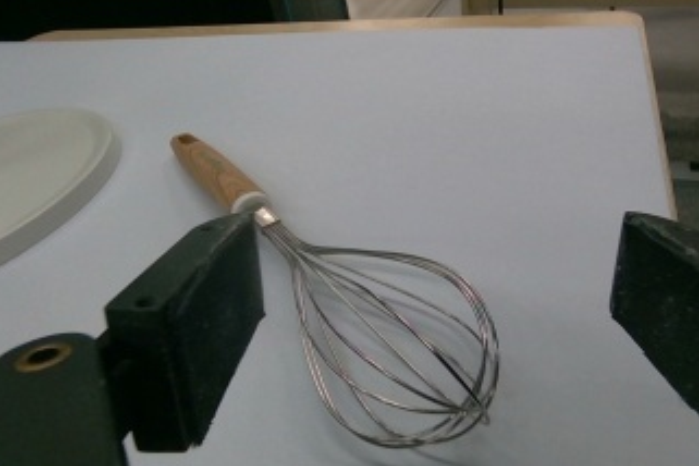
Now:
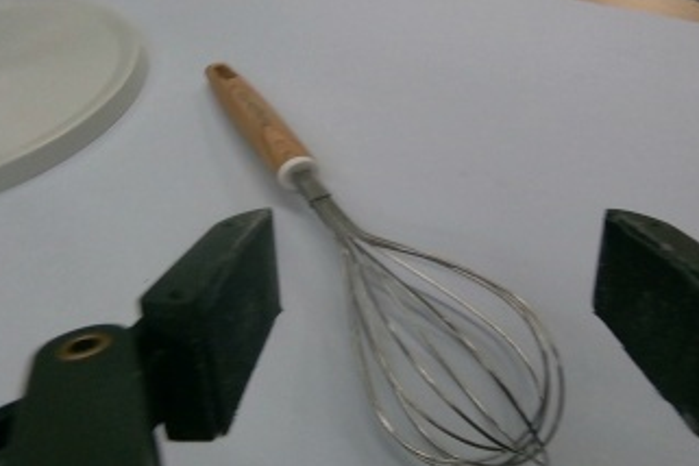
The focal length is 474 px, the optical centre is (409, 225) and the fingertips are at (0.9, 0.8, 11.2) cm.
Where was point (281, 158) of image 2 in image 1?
[233, 197]
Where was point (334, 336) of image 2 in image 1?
[290, 347]
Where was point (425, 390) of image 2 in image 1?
[372, 375]
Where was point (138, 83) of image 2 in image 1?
[112, 163]
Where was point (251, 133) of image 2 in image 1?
[209, 183]
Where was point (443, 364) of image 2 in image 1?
[389, 350]
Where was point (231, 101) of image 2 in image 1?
[192, 160]
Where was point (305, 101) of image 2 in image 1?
[263, 152]
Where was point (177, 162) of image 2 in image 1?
[145, 222]
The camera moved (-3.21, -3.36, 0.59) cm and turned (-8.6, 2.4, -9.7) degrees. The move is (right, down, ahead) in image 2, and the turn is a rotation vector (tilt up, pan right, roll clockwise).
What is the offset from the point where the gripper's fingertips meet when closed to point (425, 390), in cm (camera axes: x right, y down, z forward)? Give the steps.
Match in image 1: (372, 375)
Lens distortion: small
Without the rotation = (372, 375) rotated by (8.6, -2.4, 9.7) degrees = (335, 291)
Parallax in y = 291 - 390 = -99 px
Pixels from centre = 291 - 225 = 66 px
Depth = (focal length · move down - pixels from centre · move ahead) / parallax = (474 · (-3.36) - 66 · 0.59) / (-99) = (-1592.64 - 38.94) / (-99) = -1631.58 / (-99) = 16.5 cm
Right of the camera = (x - centre x) · depth / focal length = (425 - 409) · 16.5 / 474 = 0.6 cm
Down from the camera = (y - centre y) · depth / focal length = (390 - 225) · 16.5 / 474 = 5.7 cm
From the fingertips = (right, down, depth) - fingertips = (0.6, 5.7, 16.5) - (0.9, 0.8, 11.2) = (-0.3, 4.9, 5.3) cm
Between the fingers? no
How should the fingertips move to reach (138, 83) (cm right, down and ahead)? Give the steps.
Match in image 1: (112, 163)
Lens distortion: small
Without the rotation = (112, 163) rotated by (8.6, -2.4, 9.7) degrees = (93, 31)
Parallax in y = 31 - 83 = -52 px
Pixels from centre = 31 - 225 = -194 px
Depth = (focal length · move down - pixels from centre · move ahead) / parallax = (474 · (-3.36) - (-194) · 0.59) / (-52) = (-1592.64 - (-114.46)) / (-52) = -1478.18 / (-52) = 28.4 cm
Right of the camera ≈ -16.4 cm
Down from the camera ≈ -8.6 cm
From the fingertips = (right, down, depth) - fingertips = (-16.4, -8.6, 28.4) - (0.9, 0.8, 11.2) = (-17.3, -9.4, 17.2) cm
Between the fingers? no
